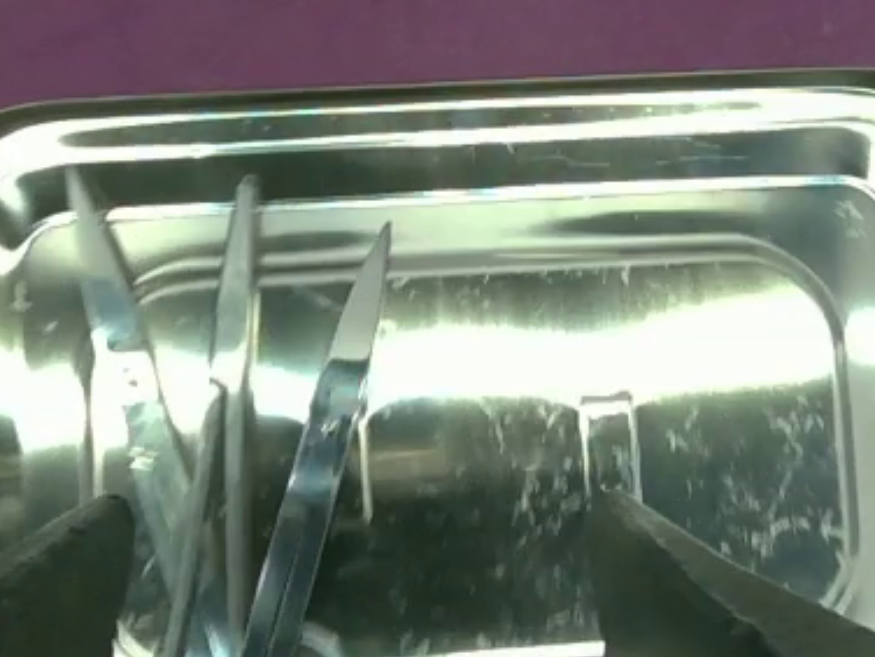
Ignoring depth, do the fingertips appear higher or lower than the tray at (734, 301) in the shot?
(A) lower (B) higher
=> (A)
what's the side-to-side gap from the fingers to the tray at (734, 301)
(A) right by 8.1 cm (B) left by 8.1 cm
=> (A)
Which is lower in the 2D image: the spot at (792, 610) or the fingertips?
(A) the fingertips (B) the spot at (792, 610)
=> (B)
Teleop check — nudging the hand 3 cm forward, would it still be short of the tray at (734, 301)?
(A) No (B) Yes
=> (B)
